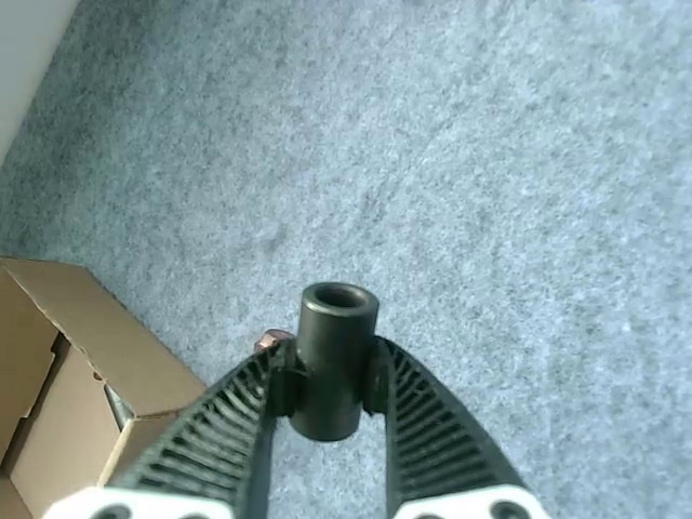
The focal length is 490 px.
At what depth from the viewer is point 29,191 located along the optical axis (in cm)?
35.9

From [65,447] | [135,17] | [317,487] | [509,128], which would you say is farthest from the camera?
[135,17]

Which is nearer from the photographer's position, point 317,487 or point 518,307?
point 518,307

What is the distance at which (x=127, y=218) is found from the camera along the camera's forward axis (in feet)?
0.98

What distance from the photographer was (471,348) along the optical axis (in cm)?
18.9

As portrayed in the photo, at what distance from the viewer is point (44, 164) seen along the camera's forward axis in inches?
13.92

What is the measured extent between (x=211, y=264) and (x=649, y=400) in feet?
0.67

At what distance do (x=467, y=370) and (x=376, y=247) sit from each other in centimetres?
6.4

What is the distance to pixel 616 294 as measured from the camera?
168mm

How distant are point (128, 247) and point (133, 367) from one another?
0.296 feet

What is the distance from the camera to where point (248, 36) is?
26.9 centimetres

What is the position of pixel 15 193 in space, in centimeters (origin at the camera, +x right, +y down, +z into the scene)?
(-25.9, -5.1, 36.9)

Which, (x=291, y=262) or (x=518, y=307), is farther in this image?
(x=291, y=262)

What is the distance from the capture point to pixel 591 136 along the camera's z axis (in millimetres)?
177

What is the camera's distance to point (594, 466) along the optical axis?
0.540 ft

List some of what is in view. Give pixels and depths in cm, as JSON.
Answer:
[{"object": "black sleeve", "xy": [333, 350], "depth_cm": 11.2}]

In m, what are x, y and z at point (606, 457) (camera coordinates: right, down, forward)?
(0.083, 0.066, 0.163)

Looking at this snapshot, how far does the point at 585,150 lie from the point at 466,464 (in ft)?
0.45
